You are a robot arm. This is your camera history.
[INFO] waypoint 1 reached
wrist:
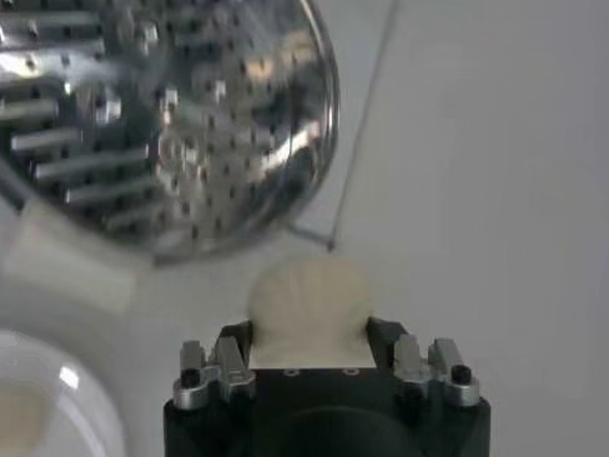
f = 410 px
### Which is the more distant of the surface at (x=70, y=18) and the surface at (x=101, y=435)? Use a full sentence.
Comparing the surface at (x=101, y=435) and the surface at (x=70, y=18), the more distant object is the surface at (x=101, y=435).

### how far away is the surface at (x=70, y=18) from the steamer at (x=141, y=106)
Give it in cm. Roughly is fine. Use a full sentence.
The estimated distance from the surface at (x=70, y=18) to the steamer at (x=141, y=106) is 8 centimeters.

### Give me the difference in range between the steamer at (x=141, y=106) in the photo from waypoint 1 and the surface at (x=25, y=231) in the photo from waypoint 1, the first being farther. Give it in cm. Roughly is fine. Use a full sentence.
The range offset of the steamer at (x=141, y=106) in the photo from waypoint 1 beyond the surface at (x=25, y=231) in the photo from waypoint 1 is 10 centimeters.

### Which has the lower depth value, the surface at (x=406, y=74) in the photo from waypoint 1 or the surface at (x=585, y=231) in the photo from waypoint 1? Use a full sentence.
Between the surface at (x=406, y=74) in the photo from waypoint 1 and the surface at (x=585, y=231) in the photo from waypoint 1, the lens is nearest to the surface at (x=585, y=231) in the photo from waypoint 1.

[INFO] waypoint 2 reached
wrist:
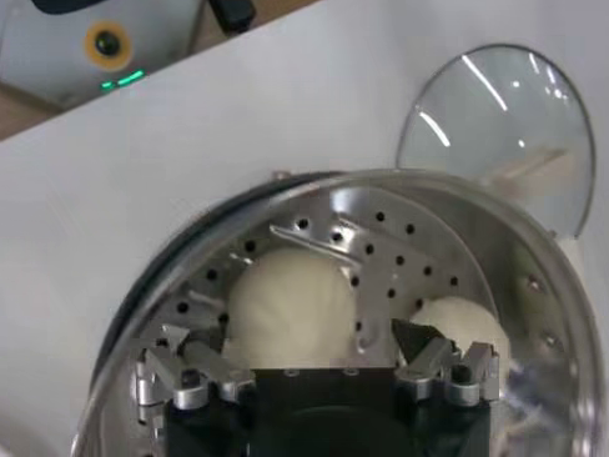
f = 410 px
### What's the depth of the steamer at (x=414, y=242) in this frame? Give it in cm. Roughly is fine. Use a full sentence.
Looking through the camera, the steamer at (x=414, y=242) is about 28 centimeters away.

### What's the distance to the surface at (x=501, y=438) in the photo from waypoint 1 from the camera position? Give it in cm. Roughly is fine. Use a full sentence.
The distance between the camera and the surface at (x=501, y=438) in the photo from waypoint 1 comes out to 35 centimeters.

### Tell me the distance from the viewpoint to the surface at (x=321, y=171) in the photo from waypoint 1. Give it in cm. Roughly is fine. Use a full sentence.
From the lens, the surface at (x=321, y=171) in the photo from waypoint 1 is about 37 centimeters away.

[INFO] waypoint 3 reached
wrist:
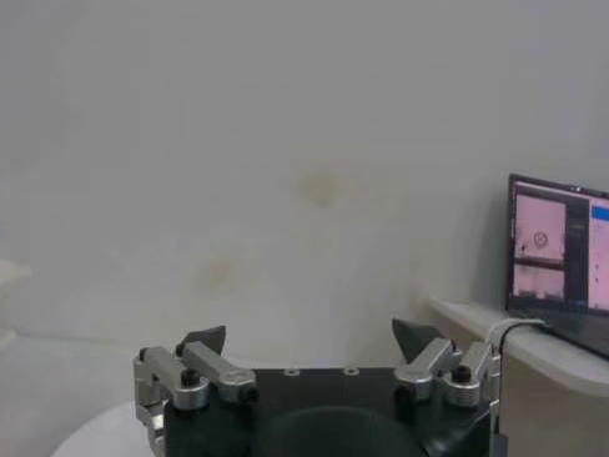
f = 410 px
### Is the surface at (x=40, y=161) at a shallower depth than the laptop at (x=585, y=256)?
Yep

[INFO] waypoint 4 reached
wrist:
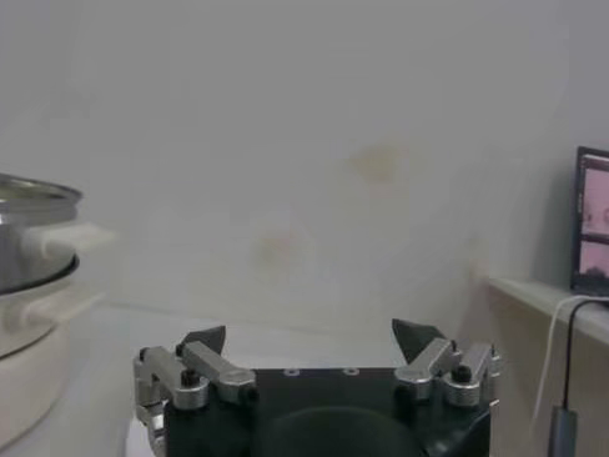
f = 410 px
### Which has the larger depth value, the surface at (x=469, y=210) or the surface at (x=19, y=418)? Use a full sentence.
Of the surface at (x=469, y=210) and the surface at (x=19, y=418), the camera is farther from the surface at (x=469, y=210).

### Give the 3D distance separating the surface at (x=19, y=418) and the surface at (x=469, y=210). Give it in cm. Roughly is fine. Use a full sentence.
Between the surface at (x=19, y=418) and the surface at (x=469, y=210), the distance is 72 centimeters.

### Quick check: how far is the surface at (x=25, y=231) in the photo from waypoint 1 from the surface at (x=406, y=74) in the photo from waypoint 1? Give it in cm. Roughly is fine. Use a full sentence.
distance from the surface at (x=25, y=231) in the photo from waypoint 1 to the surface at (x=406, y=74) in the photo from waypoint 1 is roughly 62 centimeters

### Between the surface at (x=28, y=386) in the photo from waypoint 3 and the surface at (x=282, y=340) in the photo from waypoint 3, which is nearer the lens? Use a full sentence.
Looking at the surface at (x=282, y=340) in the photo from waypoint 3 and the surface at (x=28, y=386) in the photo from waypoint 3, what sits nearer the lens is the surface at (x=28, y=386) in the photo from waypoint 3.

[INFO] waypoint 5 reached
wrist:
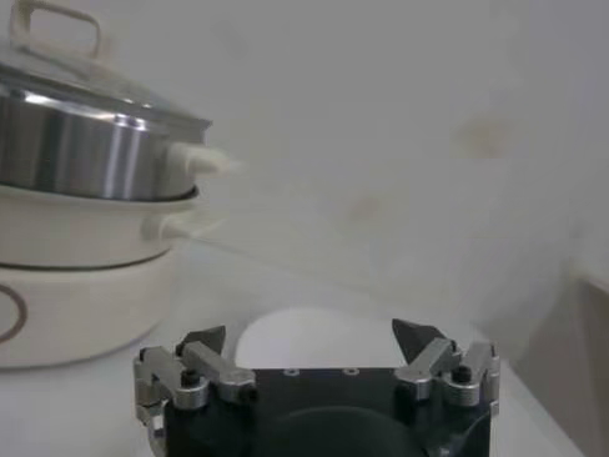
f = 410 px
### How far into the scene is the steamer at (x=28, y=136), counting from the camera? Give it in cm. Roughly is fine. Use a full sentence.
Measured from the camera, the steamer at (x=28, y=136) is 25 centimeters away.

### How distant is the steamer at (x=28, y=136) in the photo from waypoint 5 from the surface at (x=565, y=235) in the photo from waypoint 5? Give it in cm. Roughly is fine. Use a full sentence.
In the real scene, the surface at (x=565, y=235) in the photo from waypoint 5 and the steamer at (x=28, y=136) in the photo from waypoint 5 are separated by 78 centimeters, point to point.

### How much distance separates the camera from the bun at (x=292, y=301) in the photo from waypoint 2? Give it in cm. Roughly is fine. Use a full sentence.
The estimated depth of the bun at (x=292, y=301) in the photo from waypoint 2 from the camera is 22 centimeters.

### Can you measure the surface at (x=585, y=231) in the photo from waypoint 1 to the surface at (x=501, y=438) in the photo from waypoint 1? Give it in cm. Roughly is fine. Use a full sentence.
Going straight from the surface at (x=585, y=231) in the photo from waypoint 1 to the surface at (x=501, y=438) in the photo from waypoint 1 covers 20 centimeters.

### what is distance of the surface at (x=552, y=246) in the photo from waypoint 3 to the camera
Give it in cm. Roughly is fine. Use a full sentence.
In camera coordinates, the surface at (x=552, y=246) in the photo from waypoint 3 has a depth of 77 centimeters.

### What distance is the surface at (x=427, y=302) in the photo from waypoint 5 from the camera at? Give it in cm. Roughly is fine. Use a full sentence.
In camera coordinates, the surface at (x=427, y=302) in the photo from waypoint 5 has a depth of 74 centimeters.

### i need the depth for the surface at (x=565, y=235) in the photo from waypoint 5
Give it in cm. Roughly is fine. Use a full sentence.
The camera sees the surface at (x=565, y=235) in the photo from waypoint 5 at a depth of 71 centimeters.

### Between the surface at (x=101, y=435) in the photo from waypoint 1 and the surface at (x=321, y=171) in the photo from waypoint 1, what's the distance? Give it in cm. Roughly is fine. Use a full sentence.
The vector from the surface at (x=101, y=435) in the photo from waypoint 1 to the surface at (x=321, y=171) in the photo from waypoint 1 has a length of 35 centimeters.

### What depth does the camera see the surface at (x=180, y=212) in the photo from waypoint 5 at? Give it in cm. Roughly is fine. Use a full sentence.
The surface at (x=180, y=212) in the photo from waypoint 5 sits 35 centimeters from the camera.

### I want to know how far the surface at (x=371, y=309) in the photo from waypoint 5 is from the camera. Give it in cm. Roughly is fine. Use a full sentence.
The surface at (x=371, y=309) in the photo from waypoint 5 sits 67 centimeters from the camera.

